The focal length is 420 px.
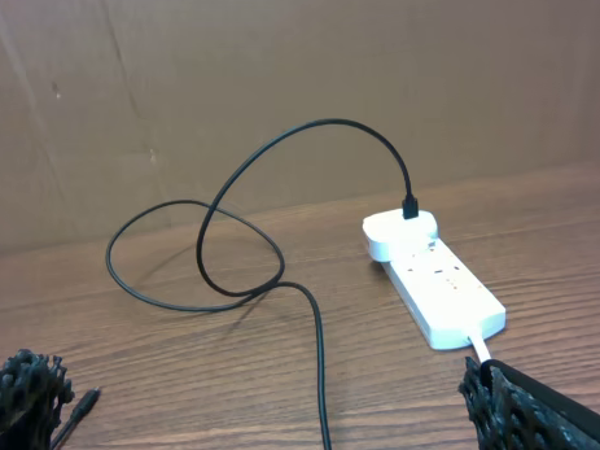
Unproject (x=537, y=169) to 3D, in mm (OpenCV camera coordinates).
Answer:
(338, -80, 623)

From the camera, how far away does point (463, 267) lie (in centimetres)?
39.7

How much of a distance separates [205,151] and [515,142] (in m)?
0.44

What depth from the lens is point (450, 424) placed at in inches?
11.03

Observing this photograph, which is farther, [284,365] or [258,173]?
[258,173]

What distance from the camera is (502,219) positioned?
0.51 m

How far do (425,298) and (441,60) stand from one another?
1.127 ft

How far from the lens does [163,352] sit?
380mm

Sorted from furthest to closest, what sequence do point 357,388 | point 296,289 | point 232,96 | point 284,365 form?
point 232,96 > point 296,289 > point 284,365 > point 357,388

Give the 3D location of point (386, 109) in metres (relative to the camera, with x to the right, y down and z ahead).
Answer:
(0.116, -0.156, 0.578)

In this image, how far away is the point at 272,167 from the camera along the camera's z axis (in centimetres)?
60.7

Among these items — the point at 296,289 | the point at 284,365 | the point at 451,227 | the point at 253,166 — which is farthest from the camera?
the point at 253,166

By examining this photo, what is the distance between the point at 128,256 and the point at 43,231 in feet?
0.59

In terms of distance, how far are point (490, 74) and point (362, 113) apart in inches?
6.75

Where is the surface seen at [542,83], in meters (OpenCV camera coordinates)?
(0.319, -0.187, 0.575)

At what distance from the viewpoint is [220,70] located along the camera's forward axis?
0.54 meters

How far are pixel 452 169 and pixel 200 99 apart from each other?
0.37 meters

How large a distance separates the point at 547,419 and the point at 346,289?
35.7 centimetres

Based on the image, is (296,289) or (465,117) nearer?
(296,289)

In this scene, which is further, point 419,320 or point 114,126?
point 114,126

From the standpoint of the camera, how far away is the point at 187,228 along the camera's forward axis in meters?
0.62

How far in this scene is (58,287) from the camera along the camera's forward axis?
517 millimetres

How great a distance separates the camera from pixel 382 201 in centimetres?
60.3
